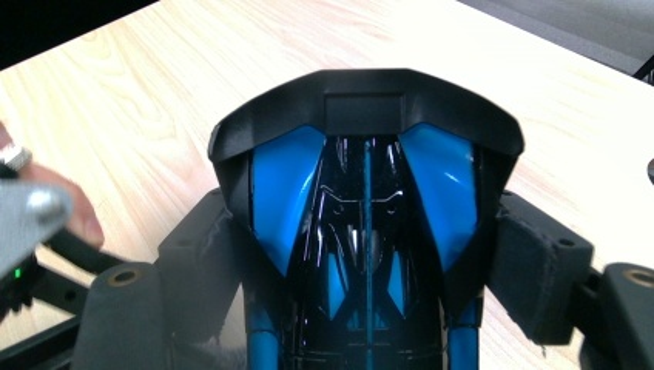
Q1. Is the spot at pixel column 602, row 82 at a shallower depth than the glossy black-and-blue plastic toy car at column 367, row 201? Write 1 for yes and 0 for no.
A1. 0

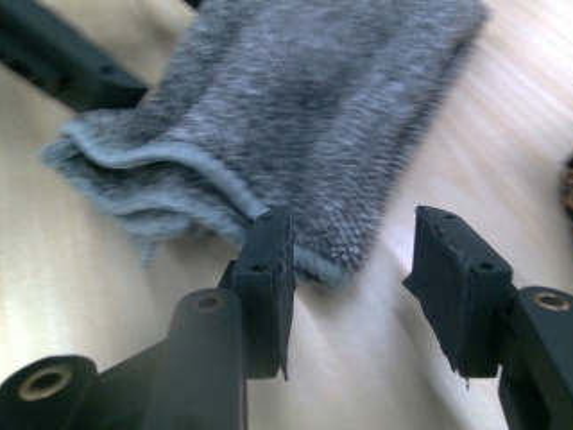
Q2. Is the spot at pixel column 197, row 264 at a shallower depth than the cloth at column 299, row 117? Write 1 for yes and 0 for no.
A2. 0

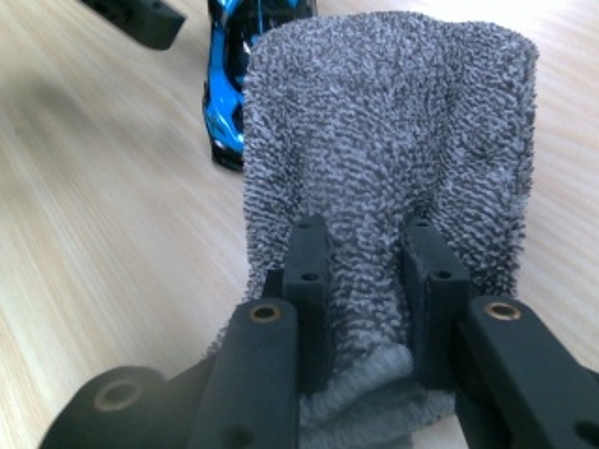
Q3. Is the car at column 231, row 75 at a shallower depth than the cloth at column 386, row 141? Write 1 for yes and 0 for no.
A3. 0

